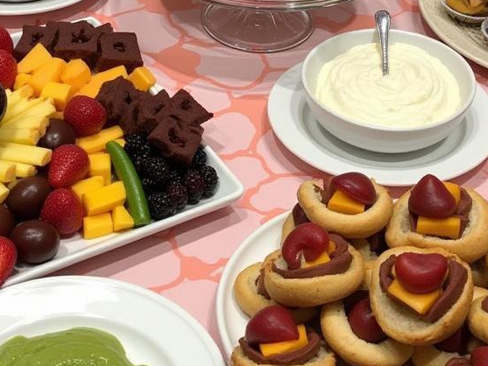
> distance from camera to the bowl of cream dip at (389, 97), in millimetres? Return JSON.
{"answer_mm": 1343}
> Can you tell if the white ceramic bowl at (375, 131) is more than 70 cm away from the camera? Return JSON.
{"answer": true}
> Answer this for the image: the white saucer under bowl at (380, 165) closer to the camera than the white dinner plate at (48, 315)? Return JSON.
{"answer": false}
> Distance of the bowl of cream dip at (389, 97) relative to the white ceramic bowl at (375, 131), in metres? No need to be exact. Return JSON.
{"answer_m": 0.07}
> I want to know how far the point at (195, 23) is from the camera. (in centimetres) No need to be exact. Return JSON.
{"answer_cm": 153}
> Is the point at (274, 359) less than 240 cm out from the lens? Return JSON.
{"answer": true}
